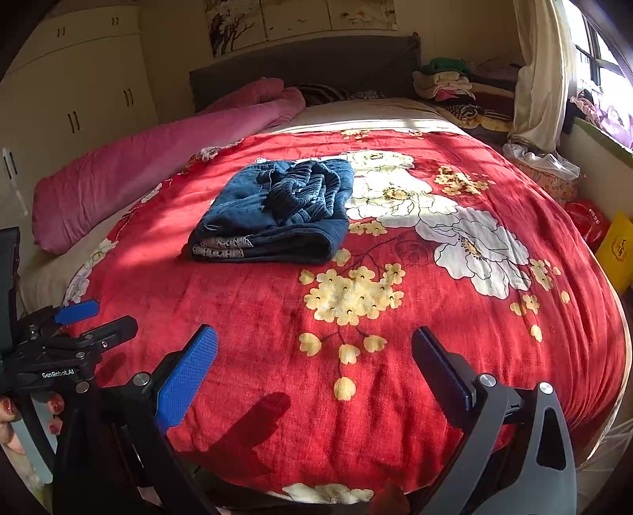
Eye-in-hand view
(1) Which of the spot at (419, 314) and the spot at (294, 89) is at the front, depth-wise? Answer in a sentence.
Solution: When the spot at (419, 314) and the spot at (294, 89) are compared by distance to the camera, the closer is the spot at (419, 314).
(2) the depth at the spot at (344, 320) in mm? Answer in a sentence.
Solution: Along the camera's viewing axis, the spot at (344, 320) is 194 millimetres out.
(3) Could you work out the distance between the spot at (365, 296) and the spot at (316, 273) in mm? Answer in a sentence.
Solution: As the crow flies, the spot at (365, 296) to the spot at (316, 273) is 53 millimetres.
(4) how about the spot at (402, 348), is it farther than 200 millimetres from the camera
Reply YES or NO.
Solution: NO
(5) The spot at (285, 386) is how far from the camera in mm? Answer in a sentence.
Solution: Judging by eye, the spot at (285, 386) is 161 millimetres from the camera.
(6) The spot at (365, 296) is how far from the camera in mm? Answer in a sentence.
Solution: The distance between the lens and the spot at (365, 296) is 208 millimetres.
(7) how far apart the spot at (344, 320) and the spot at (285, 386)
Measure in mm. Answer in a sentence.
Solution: The distance of the spot at (344, 320) from the spot at (285, 386) is about 71 millimetres.
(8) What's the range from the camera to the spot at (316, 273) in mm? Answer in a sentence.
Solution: The depth at the spot at (316, 273) is 233 millimetres.
